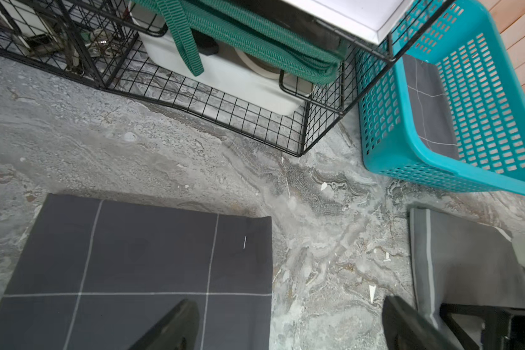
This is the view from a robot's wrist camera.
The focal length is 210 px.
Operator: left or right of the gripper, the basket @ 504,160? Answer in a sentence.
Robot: Aligning the TCP with the basket @ 504,160 requires a shift to the right.
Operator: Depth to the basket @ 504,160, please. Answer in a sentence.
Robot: The basket @ 504,160 lies at roughly 0.314 metres from the camera.
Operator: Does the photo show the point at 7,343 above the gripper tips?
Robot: No.
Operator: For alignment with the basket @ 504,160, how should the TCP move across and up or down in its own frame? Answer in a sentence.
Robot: Aligning the claw with the basket @ 504,160 in gripper coordinates takes 0.317 metres right and 0.025 metres down.
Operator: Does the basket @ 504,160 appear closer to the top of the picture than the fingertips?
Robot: Yes.
